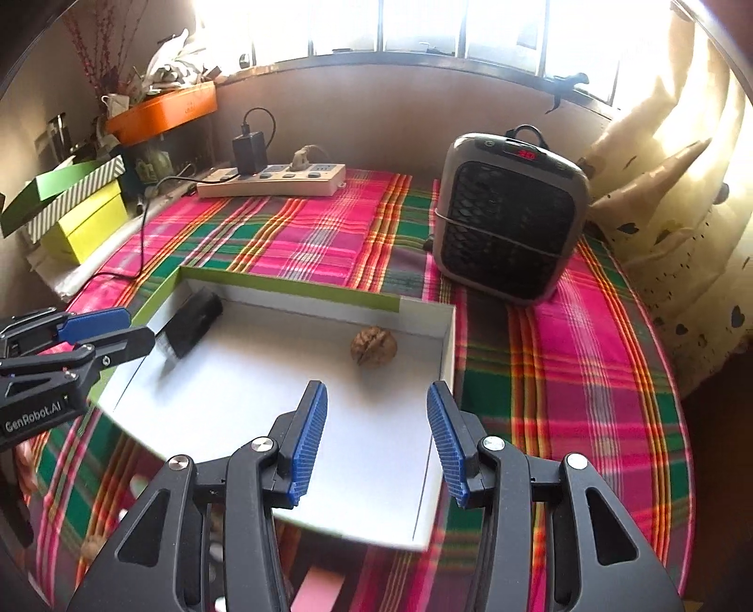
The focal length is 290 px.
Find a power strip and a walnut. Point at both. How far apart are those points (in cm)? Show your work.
Power strip: at (320, 179), depth ~ 36.3 cm
Walnut: at (375, 347), depth ~ 17.9 cm
Offset across the image ~ 22.0 cm
Depth offset = 36.3 - 17.9 = 18.4 cm
Total distance = sqrt(offset across the image**2 + depth offset**2) = sqrt(22.0**2 + 18.4**2) = 28.7 cm
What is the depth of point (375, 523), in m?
0.126
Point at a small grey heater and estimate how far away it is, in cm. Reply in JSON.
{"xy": [513, 203], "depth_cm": 17.8}
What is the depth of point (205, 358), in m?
0.195
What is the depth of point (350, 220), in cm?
33.0
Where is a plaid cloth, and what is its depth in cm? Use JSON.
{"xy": [571, 373], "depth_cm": 19.1}
